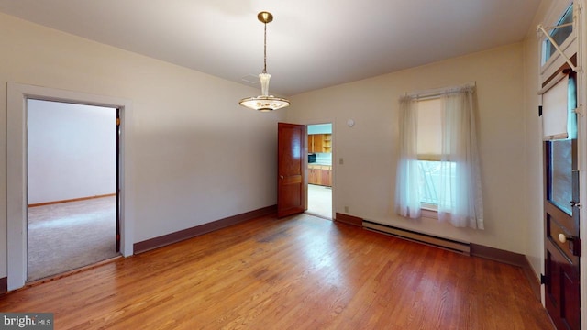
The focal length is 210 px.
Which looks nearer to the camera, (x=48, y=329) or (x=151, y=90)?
(x=48, y=329)

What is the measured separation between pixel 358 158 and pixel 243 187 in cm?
235

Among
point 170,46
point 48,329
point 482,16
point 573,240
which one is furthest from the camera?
point 170,46

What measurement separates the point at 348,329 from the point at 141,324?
65.5 inches

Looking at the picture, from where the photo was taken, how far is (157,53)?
9.56 feet

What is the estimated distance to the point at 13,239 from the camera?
2158 mm

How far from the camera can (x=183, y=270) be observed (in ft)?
8.38

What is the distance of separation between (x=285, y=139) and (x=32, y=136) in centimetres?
655

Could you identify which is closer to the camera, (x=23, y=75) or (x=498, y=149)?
(x=23, y=75)

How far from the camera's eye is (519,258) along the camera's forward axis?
263 centimetres

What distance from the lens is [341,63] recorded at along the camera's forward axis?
127 inches

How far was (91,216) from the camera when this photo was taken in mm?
4625

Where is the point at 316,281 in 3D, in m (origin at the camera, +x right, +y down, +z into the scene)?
(0.26, 1.28, 2.33)

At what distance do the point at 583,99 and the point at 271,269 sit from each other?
287 centimetres

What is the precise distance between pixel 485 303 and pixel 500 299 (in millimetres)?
200

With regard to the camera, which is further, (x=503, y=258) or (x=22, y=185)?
(x=503, y=258)

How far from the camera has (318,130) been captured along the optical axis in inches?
347

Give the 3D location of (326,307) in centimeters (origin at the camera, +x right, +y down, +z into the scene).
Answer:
(30, 129, 194)

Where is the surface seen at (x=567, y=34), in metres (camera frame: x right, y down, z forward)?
(1.95, -0.93, 1.52)

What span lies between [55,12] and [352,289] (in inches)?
156

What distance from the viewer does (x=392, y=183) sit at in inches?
143

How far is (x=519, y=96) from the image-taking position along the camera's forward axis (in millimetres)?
2578

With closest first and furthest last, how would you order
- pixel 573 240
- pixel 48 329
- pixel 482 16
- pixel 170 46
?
1. pixel 573 240
2. pixel 48 329
3. pixel 482 16
4. pixel 170 46
